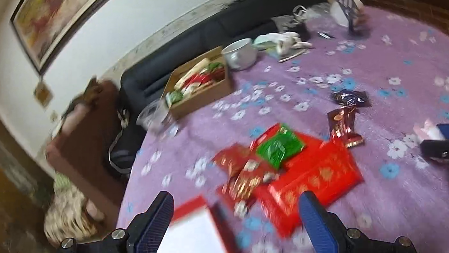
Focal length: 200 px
Let's figure out how wide the green packet at column 285, row 145 is. Use centimeters. The span of the green packet at column 285, row 145 from edge to edge is 5 cm.
How far from the camera would you say the cardboard box at column 223, row 88 is? Use centimeters. The estimated depth of the cardboard box at column 223, row 88 from the camera is 43 cm.
dist the cardboard box at column 223, row 88 to the green packet at column 285, row 145? Use centimeters. A straight line from the cardboard box at column 223, row 88 to the green packet at column 285, row 145 would be 25 cm long.
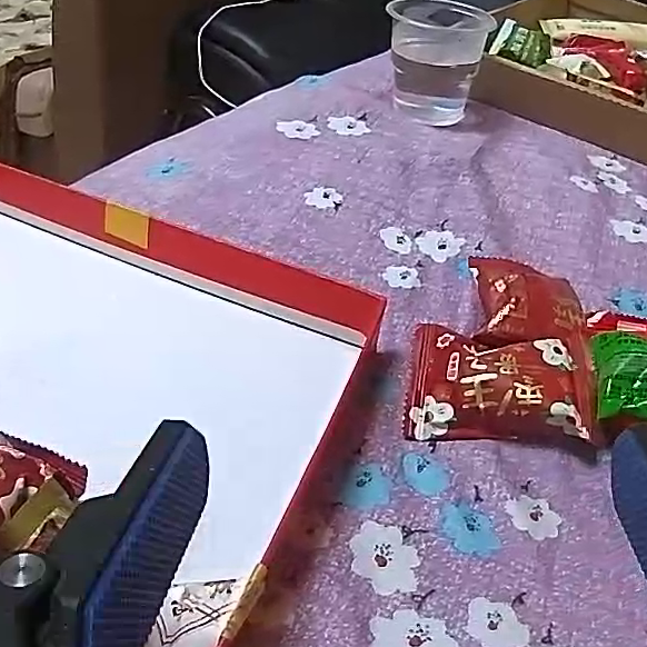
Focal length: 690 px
Let's figure out how wide the red cake packet at column 465, row 390 is. Use centimeters. The span of the red cake packet at column 465, row 390 from edge to edge is 4 cm.
How far from the camera would you say the red cake packet at column 465, row 390 is? Use centimeters. The estimated depth of the red cake packet at column 465, row 390 from the camera is 25 cm.
